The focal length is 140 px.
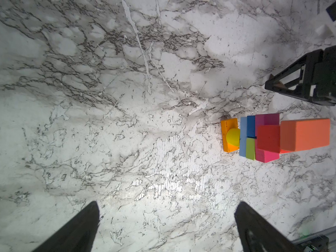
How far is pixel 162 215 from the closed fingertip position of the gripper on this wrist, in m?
0.179

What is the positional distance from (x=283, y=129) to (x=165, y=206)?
0.205 metres

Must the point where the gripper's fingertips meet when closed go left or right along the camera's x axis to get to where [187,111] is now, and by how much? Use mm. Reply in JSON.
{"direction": "right", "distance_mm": 36}

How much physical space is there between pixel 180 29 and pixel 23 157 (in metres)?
0.285

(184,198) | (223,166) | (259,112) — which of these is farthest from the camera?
(259,112)

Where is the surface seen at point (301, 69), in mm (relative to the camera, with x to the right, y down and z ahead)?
(219, -87, 233)

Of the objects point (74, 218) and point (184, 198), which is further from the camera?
point (184, 198)

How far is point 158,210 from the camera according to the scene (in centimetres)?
24.2

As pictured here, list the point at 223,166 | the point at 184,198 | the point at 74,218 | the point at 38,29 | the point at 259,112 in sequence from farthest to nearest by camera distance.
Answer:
the point at 259,112
the point at 223,166
the point at 184,198
the point at 38,29
the point at 74,218

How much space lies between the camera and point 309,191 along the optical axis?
386 mm

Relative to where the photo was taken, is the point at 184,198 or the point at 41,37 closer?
the point at 41,37

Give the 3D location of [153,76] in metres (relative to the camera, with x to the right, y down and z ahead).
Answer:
(-0.022, -0.074, 0.228)

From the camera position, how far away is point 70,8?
0.187 metres

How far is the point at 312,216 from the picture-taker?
396mm

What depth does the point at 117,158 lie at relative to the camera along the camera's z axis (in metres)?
0.215

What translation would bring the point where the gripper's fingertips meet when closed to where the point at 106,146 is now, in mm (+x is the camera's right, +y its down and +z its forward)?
(-90, -25, 117)

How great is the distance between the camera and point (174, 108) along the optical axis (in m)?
0.242

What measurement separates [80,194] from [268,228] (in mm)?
225

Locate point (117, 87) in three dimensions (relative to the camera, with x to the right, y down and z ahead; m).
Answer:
(-0.076, -0.053, 0.211)

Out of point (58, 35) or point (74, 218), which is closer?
point (74, 218)

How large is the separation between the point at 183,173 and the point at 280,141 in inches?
6.01

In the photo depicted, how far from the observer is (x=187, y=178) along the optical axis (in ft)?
0.846

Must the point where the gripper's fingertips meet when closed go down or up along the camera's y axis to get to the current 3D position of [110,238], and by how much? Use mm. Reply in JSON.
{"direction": "down", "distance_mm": 114}

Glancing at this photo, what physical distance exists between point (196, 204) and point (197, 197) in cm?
1.3

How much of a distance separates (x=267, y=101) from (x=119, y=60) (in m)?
0.311

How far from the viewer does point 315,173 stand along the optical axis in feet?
1.278

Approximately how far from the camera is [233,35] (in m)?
0.274
